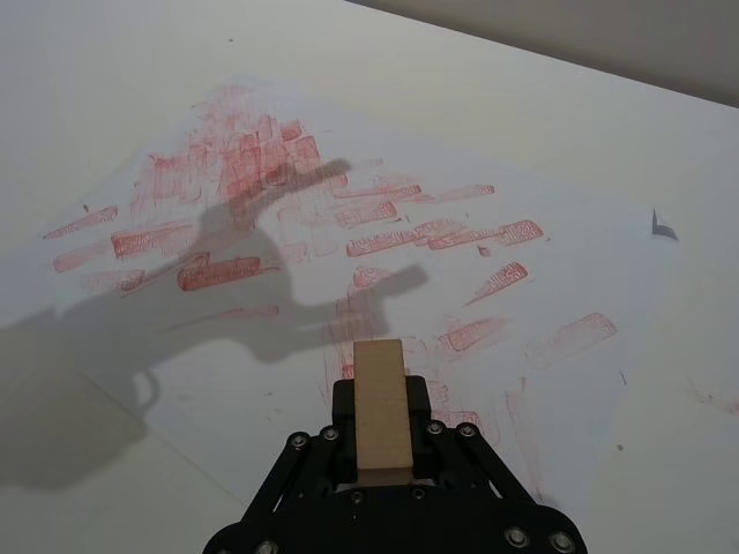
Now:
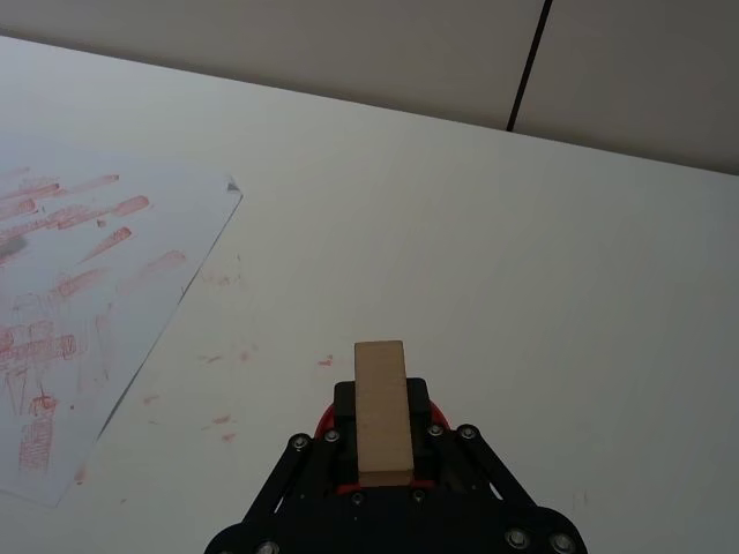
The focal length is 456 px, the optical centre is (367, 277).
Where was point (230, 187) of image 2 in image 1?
[658, 229]
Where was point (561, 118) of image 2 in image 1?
out of view
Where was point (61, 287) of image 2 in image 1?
[449, 337]
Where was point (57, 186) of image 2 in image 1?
[418, 189]
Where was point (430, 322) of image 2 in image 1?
out of view
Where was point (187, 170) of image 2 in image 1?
[588, 193]
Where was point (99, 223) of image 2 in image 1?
[481, 250]
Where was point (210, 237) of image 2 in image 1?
[646, 302]
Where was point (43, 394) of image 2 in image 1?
hidden
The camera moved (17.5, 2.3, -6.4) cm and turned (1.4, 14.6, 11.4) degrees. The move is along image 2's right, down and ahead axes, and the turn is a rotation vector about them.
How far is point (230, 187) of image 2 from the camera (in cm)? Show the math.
In image 1: (658, 229)
Lens distortion: small
Corrected for the turn = (658, 229) rotated by (-1.4, -14.6, -11.4) degrees = (503, 206)
Disparity in x = 503 - 230 = 273 px
Pixels from centre = 503 - 367 = 136 px
Depth = (focal length · move right - pixels from centre · move ahead) / disparity = (456 · 17.5 - 136 · (-6.4)) / 273 = (7980 - (-870.4)) / 273 = 8850.4 / 273 = 32.4 cm
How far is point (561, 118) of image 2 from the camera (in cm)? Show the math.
In image 1: out of view, so can't triangulate
Estimated depth ≈ 33.5 cm
